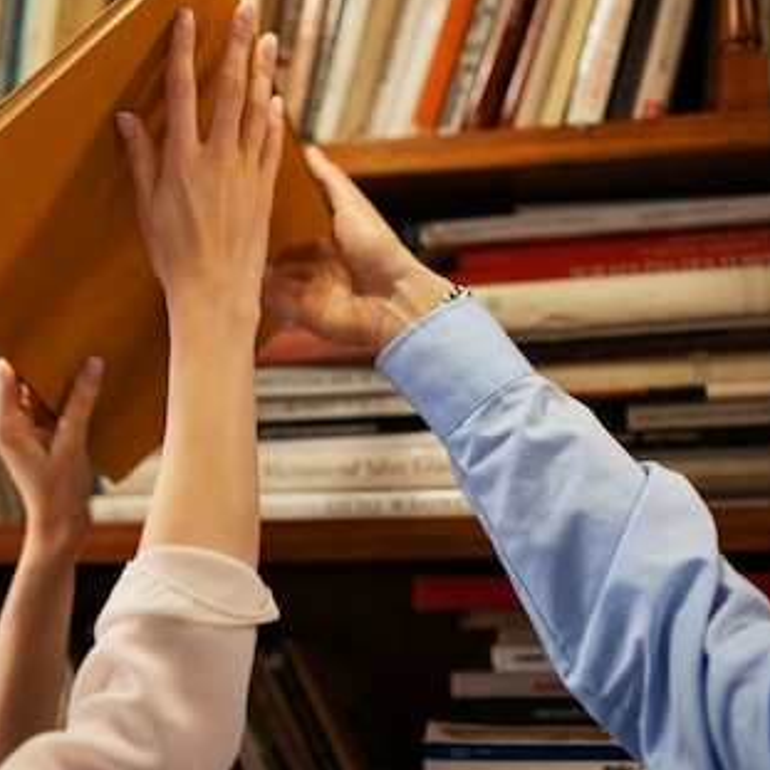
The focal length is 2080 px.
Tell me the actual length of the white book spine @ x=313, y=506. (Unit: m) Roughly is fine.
0.3 m
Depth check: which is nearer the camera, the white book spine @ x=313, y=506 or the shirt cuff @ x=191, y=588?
The shirt cuff
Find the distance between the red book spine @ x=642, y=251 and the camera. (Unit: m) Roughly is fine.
1.5 m
